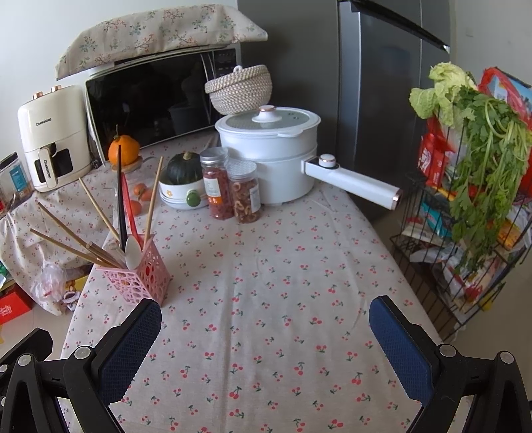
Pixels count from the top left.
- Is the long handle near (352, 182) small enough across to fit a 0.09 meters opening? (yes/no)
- Yes
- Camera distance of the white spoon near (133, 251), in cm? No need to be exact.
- 28 centimeters or so.
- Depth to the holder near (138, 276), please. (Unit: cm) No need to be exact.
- I'd say 30 centimeters.
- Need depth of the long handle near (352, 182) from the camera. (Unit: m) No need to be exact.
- That's 0.44 meters.
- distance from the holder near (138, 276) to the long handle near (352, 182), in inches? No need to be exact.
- Straight line: 16 inches.
